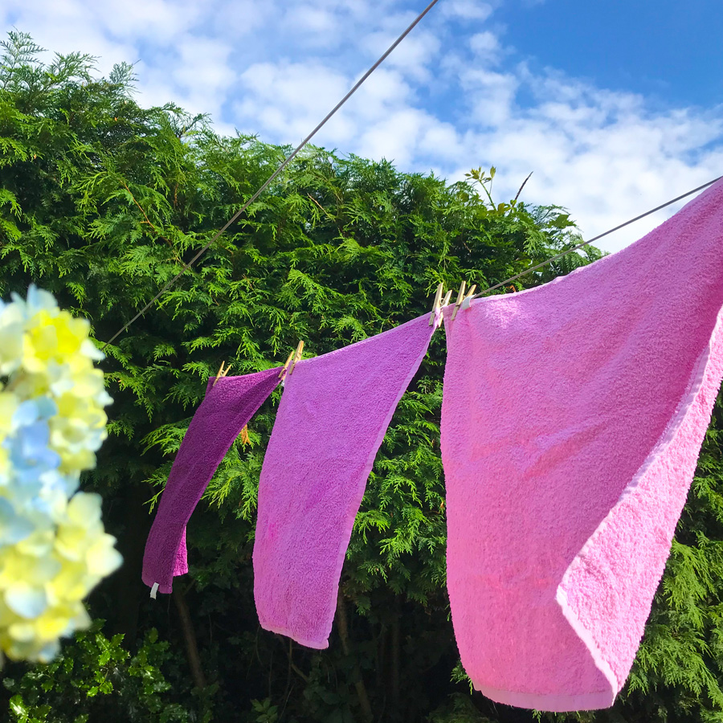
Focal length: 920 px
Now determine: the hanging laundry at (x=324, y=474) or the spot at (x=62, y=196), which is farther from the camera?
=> The farther one is the spot at (x=62, y=196).
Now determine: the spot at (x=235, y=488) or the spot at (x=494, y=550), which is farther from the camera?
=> The farther one is the spot at (x=235, y=488).
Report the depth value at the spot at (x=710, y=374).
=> Around 1.66 meters.
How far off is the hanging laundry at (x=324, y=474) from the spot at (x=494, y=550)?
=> Looks like 0.57 meters.
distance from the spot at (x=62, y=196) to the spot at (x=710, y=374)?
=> Approximately 2.48 meters.
